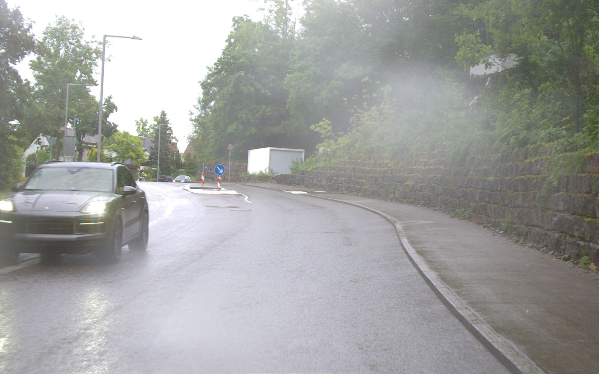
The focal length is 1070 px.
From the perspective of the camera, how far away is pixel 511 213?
26586 mm

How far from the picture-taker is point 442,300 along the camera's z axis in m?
13.6

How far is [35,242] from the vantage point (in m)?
17.1

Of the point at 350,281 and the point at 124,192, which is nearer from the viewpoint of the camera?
the point at 350,281

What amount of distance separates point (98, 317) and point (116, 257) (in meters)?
6.67

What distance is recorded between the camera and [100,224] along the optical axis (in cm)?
1733

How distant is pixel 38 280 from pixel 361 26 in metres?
66.2

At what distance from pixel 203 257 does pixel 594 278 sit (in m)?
7.62

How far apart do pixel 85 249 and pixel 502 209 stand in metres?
14.6

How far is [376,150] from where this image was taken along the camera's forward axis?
195 feet

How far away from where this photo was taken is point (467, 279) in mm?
15456

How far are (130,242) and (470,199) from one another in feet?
64.1

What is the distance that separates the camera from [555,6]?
35.5 metres

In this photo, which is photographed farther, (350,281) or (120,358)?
(350,281)

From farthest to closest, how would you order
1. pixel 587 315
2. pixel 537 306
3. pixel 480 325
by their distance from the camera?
pixel 537 306 → pixel 587 315 → pixel 480 325

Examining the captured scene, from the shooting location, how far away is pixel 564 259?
18.2 m

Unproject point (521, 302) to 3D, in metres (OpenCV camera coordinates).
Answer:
(2.62, 1.39, 12.51)

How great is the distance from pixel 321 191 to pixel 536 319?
57832 millimetres

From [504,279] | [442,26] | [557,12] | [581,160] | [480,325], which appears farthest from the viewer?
[442,26]

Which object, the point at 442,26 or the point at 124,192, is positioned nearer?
the point at 124,192

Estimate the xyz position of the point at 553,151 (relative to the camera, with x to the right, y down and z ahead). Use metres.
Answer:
(5.62, -0.69, 23.51)

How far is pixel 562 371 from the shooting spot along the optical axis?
807 centimetres

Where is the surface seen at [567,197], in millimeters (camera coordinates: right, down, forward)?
(5091, 272, 20176)
